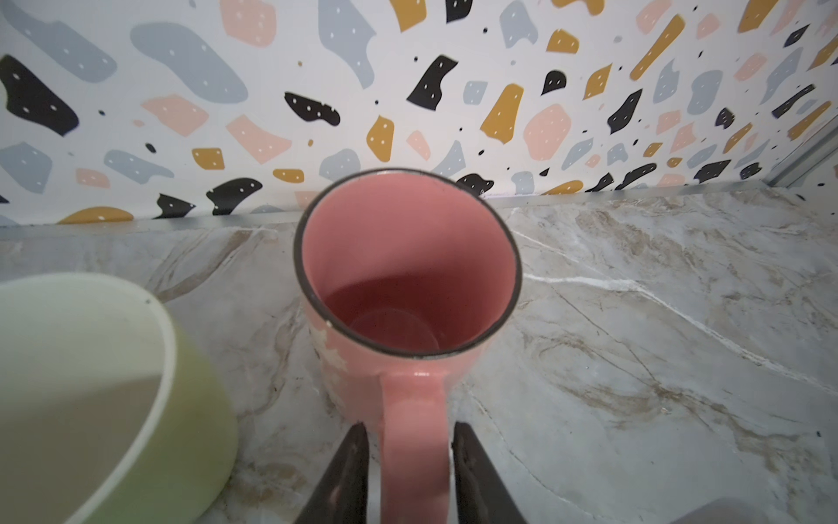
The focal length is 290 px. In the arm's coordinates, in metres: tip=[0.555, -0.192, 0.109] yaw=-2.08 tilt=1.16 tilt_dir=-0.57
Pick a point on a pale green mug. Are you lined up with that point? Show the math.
Pale green mug: pixel (114, 385)
Going straight down, the gripper lands at: (411, 446)
Error right in the picture ~ -0.135 m
Error up in the picture ~ 0.032 m
Picture right, in the arm's axes = (cos(yaw), sin(yaw)) = (cos(-2.08), sin(-2.08)) = (-0.487, -0.873)
Picture up, in the arm's axes = (-sin(yaw), cos(yaw)) = (0.873, -0.487)
Move = error right * picture right + error up * picture up = -0.135 * (-0.487, -0.873) + 0.032 * (0.873, -0.487) = (0.094, 0.102) m
Goal = tip + move = (0.555, -0.192) + (0.094, 0.102) = (0.649, -0.090) m
Length of the move = sqrt(0.094**2 + 0.102**2) = 0.139 m
Lined up (within 0.02 m)? 0.139 >= 0.02, so no
